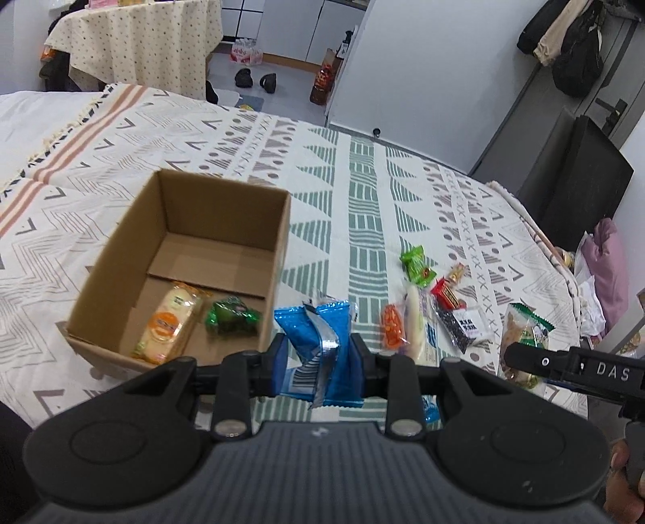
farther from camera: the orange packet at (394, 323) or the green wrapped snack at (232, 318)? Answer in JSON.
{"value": "orange packet"}
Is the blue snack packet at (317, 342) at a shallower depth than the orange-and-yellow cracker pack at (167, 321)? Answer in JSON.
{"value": true}
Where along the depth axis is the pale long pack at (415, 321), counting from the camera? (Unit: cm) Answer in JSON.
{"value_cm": 33.3}
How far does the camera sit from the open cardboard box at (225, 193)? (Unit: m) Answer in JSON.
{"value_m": 0.296}
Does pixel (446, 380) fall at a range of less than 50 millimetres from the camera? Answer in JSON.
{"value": false}
